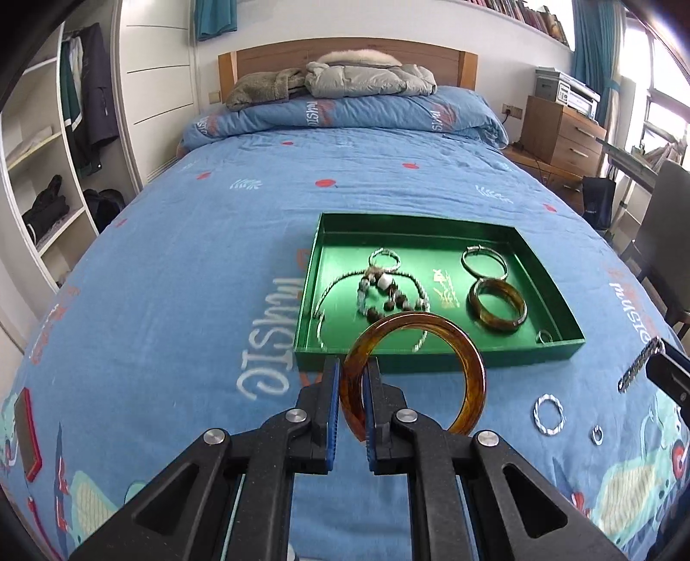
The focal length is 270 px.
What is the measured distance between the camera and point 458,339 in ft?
0.409

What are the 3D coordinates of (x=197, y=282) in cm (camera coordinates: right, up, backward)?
(-20.0, 1.5, -30.5)

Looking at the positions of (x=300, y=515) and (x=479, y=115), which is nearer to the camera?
(x=300, y=515)

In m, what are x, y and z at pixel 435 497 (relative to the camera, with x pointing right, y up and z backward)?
(0.020, -0.047, -0.046)

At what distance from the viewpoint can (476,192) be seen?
53.0cm

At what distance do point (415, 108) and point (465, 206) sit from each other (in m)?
0.801

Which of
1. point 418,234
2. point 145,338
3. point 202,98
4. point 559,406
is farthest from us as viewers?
point 202,98

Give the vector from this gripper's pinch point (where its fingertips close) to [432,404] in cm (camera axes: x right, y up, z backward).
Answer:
(6.8, -5.8, -7.1)

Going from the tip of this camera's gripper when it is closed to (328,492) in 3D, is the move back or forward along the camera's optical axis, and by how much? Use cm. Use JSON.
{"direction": "forward", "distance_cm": 2.6}

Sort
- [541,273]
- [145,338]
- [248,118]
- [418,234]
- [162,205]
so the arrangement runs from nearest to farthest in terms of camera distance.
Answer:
1. [145,338]
2. [541,273]
3. [418,234]
4. [162,205]
5. [248,118]

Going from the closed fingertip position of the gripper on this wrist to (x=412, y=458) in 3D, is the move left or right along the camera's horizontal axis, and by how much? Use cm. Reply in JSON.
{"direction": "right", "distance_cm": 1.8}

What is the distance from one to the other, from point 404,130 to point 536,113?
113.3 cm

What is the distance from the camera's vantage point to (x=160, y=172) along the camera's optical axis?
106.0cm

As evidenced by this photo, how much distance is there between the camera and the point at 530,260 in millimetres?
312

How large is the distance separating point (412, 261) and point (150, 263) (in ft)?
1.323

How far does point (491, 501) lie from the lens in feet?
0.141

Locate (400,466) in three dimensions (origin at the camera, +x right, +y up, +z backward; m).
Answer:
(0.015, -0.051, -0.066)

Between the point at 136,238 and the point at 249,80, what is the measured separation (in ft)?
3.277

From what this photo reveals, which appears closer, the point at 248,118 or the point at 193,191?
the point at 193,191

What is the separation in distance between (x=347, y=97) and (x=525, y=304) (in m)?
1.106

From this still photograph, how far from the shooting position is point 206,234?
38.7cm

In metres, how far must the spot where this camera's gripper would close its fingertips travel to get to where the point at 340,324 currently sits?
0.131

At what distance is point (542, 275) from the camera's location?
285 mm

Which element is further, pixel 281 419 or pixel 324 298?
pixel 324 298

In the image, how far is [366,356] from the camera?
0.401 feet

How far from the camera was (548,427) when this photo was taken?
0.568 ft

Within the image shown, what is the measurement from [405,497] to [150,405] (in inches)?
9.57
